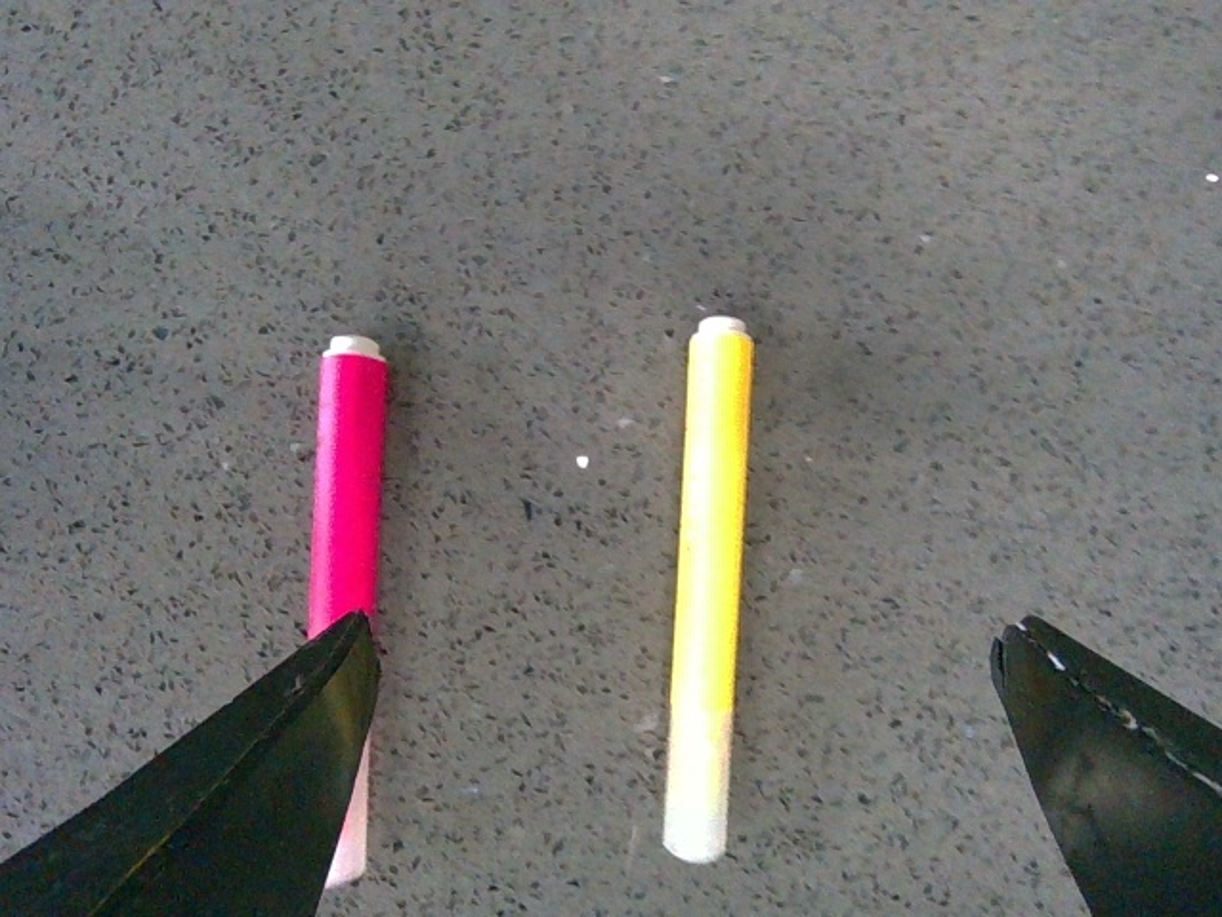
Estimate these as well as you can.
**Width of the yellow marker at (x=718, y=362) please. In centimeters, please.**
1.5 centimeters

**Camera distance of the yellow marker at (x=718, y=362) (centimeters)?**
18.7 centimeters

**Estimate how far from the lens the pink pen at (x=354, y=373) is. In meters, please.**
0.187 meters

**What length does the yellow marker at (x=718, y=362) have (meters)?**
0.133 meters

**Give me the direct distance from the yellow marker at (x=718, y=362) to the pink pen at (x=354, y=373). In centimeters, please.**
9.0 centimeters

